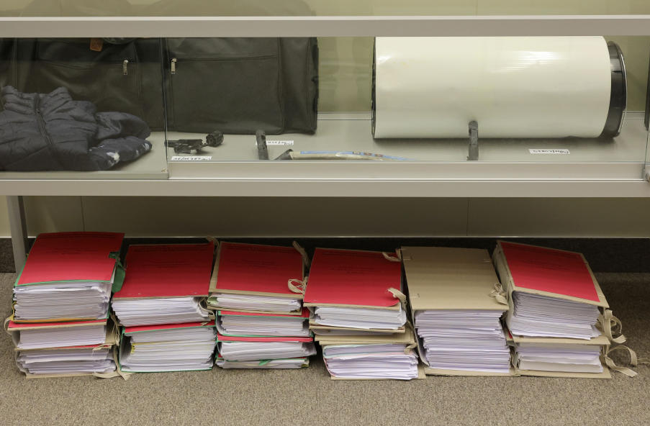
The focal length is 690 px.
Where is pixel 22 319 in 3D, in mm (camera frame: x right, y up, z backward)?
(-889, -314, -2011)

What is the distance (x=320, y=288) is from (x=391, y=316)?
23cm

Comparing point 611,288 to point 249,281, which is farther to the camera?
point 611,288

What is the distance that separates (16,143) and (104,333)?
0.60 meters

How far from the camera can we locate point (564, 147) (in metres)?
1.91

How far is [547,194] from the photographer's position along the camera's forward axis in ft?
6.21

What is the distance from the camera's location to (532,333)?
2025 mm

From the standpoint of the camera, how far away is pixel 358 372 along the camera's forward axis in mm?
2076

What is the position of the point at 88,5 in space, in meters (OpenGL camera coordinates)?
(-0.80, 0.70, -2.32)

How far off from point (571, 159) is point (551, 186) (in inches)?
3.7

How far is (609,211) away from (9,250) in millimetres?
2339

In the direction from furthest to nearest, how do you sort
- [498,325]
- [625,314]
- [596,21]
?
1. [625,314]
2. [498,325]
3. [596,21]

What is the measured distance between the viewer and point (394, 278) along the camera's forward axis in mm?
2153

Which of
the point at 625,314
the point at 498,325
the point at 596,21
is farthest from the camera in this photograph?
the point at 625,314

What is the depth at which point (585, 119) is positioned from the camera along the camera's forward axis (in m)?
1.90

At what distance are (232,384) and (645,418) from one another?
1.17 m

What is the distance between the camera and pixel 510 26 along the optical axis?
1731 millimetres

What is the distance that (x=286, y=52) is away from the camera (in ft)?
5.93

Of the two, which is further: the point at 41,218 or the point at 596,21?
the point at 41,218

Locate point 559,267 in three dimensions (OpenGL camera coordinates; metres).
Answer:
(0.74, -0.17, -2.16)

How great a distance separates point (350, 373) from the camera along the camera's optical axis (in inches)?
81.6

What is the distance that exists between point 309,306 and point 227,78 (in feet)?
2.36

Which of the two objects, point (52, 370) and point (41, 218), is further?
point (41, 218)
